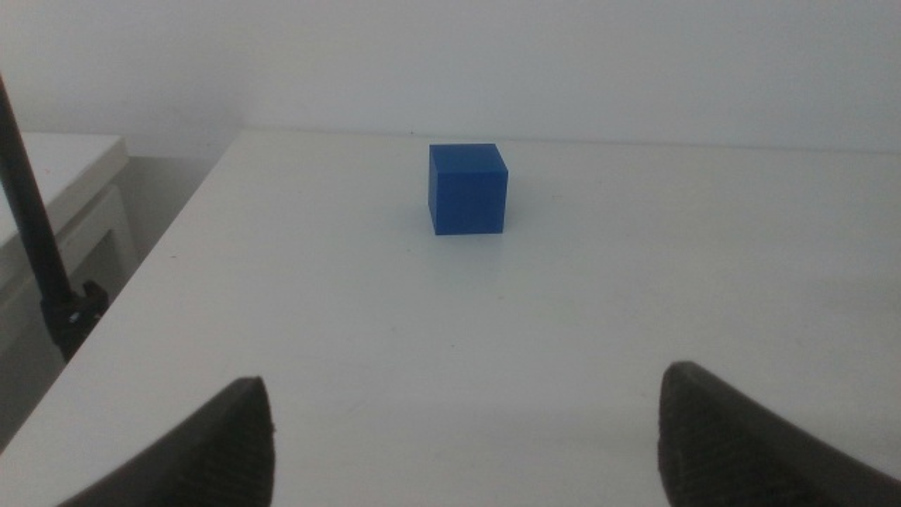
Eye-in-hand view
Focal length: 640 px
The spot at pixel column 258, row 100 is 3.4 centimetres above the table.
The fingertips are 15.3 centimetres off the table.
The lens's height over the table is 24.3 centimetres.
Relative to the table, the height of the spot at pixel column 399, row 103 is 3.5 centimetres.
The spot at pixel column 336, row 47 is 8.7 centimetres above the table.
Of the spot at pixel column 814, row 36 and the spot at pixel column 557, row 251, the spot at pixel column 814, row 36 is higher.
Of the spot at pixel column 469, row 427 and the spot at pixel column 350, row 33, the spot at pixel column 350, row 33 is higher.
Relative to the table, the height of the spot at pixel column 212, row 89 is 4.3 centimetres.
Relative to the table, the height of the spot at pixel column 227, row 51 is 8.0 centimetres.
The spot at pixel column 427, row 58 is 8.0 centimetres above the table.
